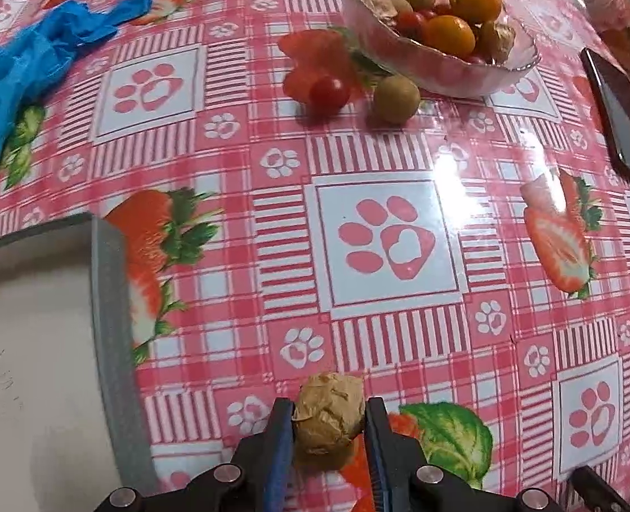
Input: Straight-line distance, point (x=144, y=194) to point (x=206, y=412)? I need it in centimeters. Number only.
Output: 12
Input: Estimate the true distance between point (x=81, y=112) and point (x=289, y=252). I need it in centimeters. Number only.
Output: 18
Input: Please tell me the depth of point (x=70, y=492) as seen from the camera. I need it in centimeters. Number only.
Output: 12
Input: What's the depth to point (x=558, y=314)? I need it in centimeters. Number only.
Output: 17
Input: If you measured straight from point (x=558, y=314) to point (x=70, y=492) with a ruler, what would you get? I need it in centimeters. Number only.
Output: 30
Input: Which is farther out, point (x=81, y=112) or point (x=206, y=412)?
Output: point (x=81, y=112)
